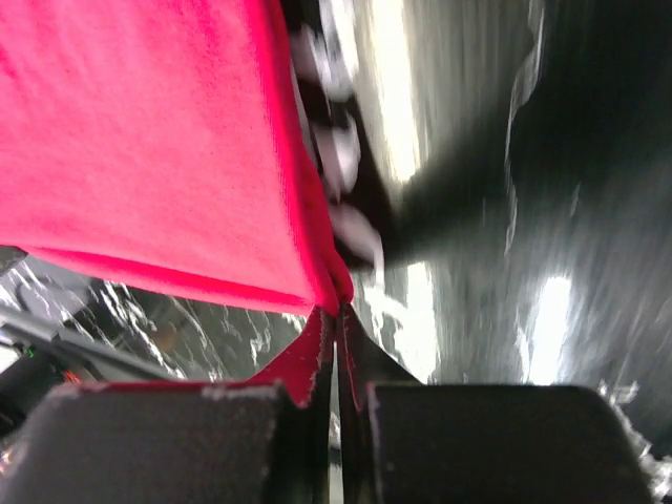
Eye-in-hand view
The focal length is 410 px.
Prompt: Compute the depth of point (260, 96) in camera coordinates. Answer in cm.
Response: 11.4

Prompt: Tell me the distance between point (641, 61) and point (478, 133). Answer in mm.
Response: 34

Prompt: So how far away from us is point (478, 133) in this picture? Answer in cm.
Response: 10.2

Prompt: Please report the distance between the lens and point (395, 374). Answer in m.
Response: 0.084

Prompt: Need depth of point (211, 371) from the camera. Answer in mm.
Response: 295

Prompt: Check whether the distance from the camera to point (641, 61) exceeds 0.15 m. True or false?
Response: false

